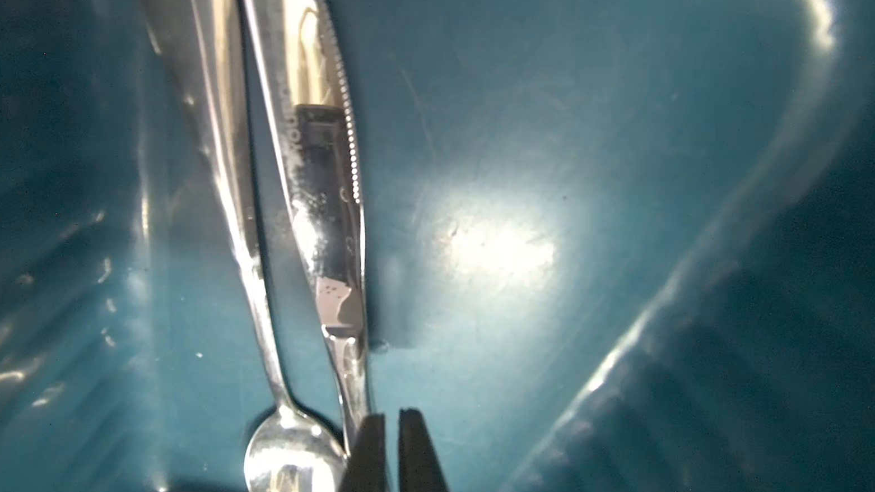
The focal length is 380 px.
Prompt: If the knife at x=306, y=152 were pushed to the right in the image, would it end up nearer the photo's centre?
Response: Yes

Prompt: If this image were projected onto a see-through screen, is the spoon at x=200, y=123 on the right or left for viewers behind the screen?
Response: Right

